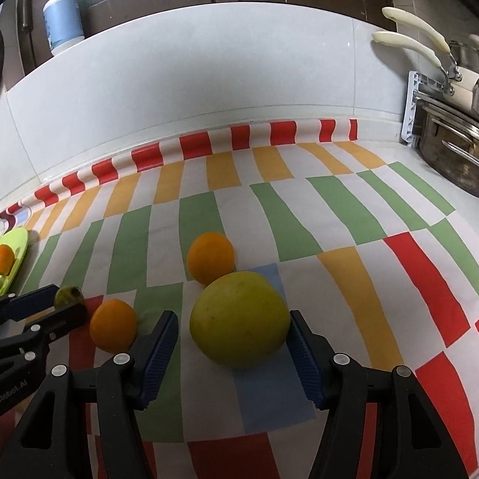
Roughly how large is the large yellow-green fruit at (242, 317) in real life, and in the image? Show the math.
Actual size ~ 4.5 cm
Edge pixels: (202, 351), (276, 290)
Size in pixels = sqrt((276 - 202)**2 + (351 - 290)**2) = 96 px
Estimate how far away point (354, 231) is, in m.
0.180
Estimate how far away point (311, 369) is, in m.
0.075
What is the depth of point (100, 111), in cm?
25.2
